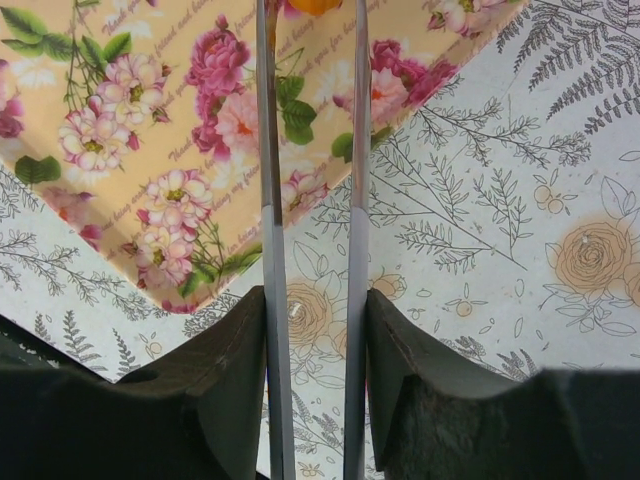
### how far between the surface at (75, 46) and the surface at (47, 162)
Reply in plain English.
~6.4 centimetres

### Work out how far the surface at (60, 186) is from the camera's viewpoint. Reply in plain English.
23.6 centimetres, roughly.

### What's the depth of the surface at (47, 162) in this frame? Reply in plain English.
Depth: 23.6 centimetres.

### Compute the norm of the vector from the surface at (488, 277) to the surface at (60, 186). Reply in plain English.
Estimated: 24.5 centimetres.

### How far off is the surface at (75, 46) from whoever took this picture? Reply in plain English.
About 22.2 centimetres.

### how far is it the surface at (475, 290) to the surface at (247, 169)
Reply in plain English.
~14.6 centimetres

